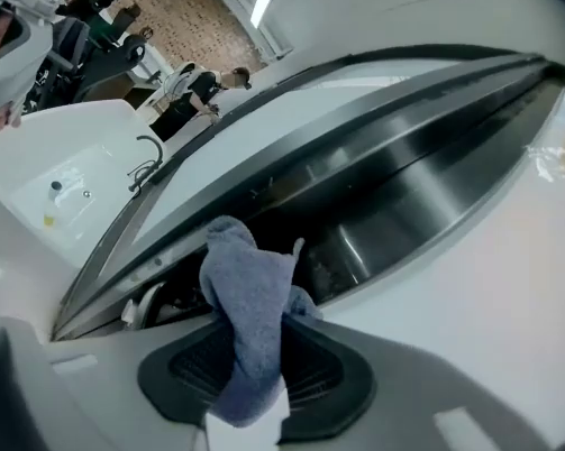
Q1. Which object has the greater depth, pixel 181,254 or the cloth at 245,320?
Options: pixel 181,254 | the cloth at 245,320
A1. pixel 181,254

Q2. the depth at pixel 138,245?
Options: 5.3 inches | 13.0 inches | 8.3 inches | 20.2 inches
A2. 8.3 inches

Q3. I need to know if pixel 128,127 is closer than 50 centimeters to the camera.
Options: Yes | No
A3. No

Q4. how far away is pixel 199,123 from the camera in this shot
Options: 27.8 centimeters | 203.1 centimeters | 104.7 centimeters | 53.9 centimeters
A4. 203.1 centimeters

